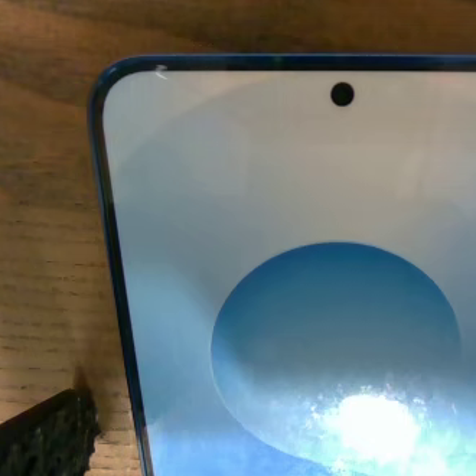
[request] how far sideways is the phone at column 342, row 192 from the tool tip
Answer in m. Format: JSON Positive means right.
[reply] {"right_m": 0.006}
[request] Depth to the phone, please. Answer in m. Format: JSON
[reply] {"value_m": 0.078}
